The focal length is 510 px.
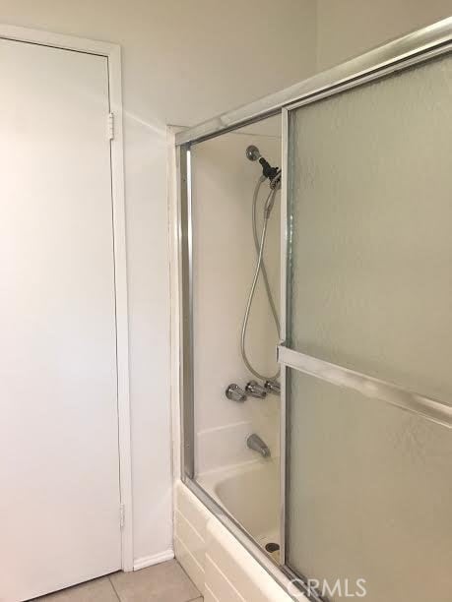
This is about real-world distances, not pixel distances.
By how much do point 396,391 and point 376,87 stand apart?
0.72 meters

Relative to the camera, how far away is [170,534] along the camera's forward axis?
222 centimetres

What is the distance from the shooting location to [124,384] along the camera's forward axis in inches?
81.4

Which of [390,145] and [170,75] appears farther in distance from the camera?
[170,75]

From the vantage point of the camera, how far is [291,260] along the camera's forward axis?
1526mm

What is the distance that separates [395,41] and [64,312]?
1423mm

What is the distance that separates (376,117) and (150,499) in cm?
175

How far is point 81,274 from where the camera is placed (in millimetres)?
1946

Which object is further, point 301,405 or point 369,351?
point 301,405

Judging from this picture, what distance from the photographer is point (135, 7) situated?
1.92 m

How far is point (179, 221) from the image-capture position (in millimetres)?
2125

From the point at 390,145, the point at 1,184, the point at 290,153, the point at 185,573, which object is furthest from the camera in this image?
the point at 185,573

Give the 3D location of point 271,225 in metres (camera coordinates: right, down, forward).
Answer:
(0.21, -0.34, 2.31)

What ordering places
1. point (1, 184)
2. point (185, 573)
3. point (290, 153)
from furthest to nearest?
1. point (185, 573)
2. point (1, 184)
3. point (290, 153)

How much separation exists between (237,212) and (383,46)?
3.87ft

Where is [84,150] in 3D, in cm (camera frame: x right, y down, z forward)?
(-53, -57, 190)

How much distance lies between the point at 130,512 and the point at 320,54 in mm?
2195

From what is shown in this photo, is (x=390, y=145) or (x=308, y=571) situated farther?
(x=308, y=571)

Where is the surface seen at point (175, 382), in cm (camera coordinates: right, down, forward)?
(-22, 35, 219)

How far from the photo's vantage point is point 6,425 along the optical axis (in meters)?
1.88

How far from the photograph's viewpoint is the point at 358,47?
2.14m

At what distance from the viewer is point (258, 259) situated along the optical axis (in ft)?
7.57

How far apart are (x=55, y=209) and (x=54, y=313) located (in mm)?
389
